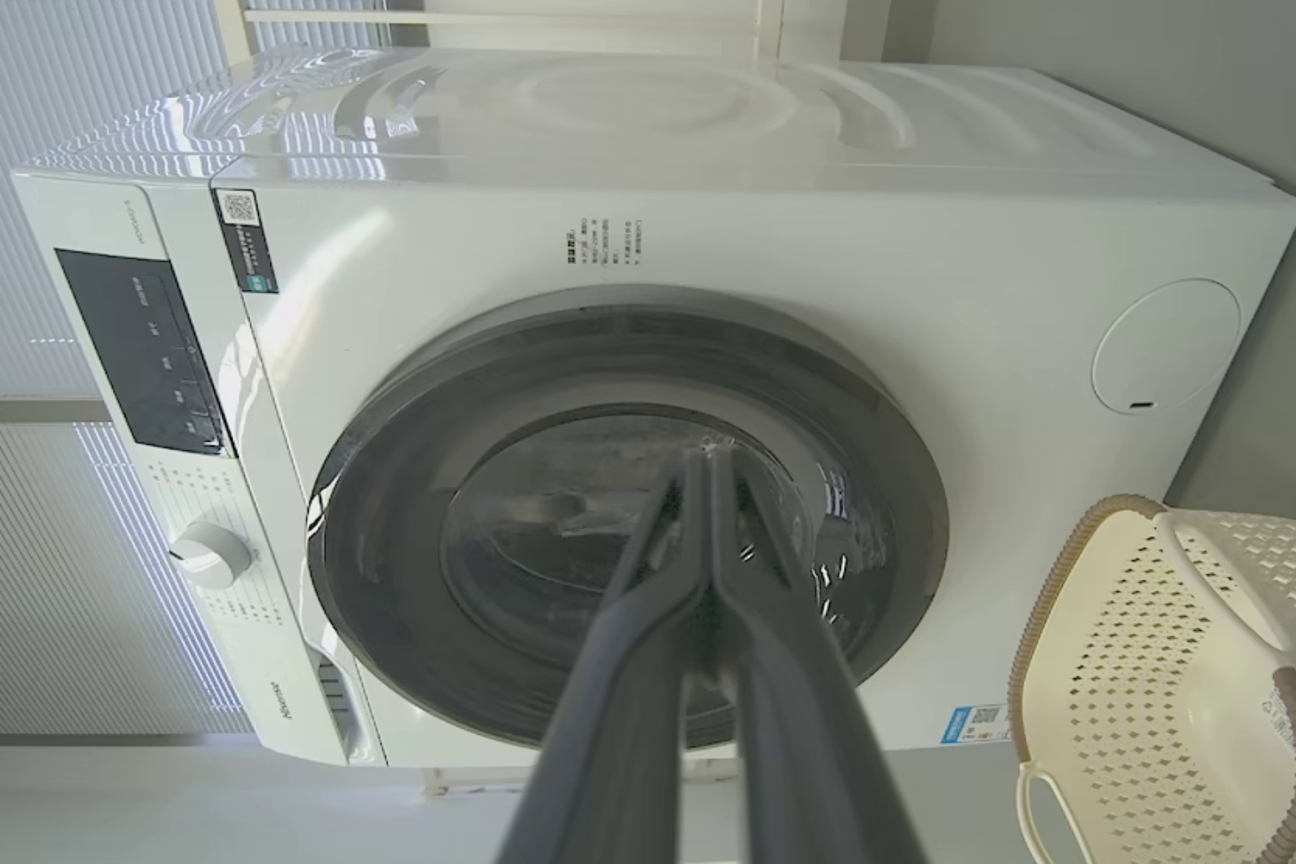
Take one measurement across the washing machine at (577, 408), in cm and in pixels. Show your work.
Physical span ≈ 75.6 cm
Opposite edges: (112, 408), (1205, 408)
Apparent span = 1205 - 112 = 1093 px
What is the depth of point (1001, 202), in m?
0.437
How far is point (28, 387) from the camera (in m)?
1.360
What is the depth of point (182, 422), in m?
0.503
